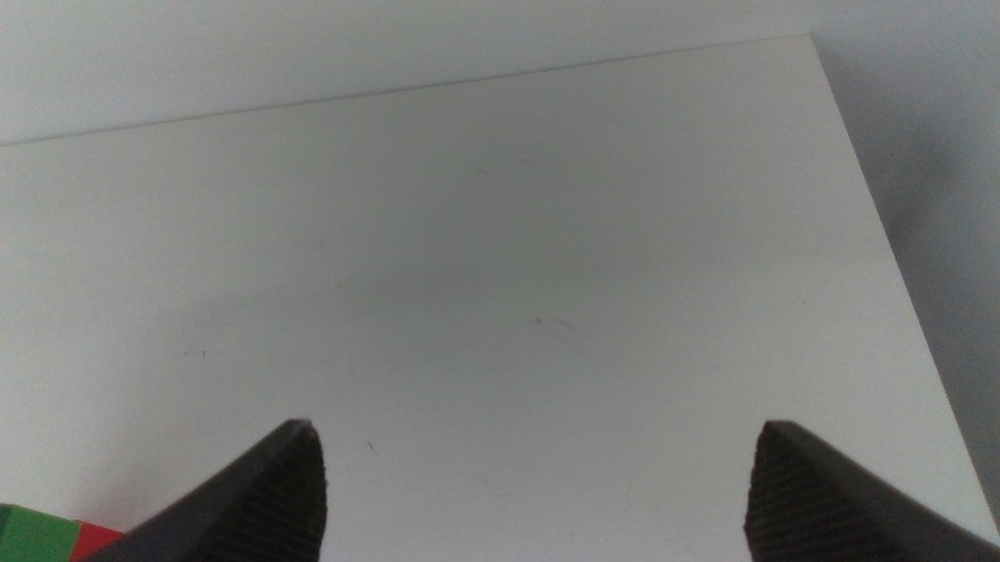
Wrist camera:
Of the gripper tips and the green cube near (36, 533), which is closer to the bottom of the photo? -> the green cube near (36, 533)
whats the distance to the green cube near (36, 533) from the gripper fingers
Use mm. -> 344
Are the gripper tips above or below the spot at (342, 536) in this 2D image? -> above
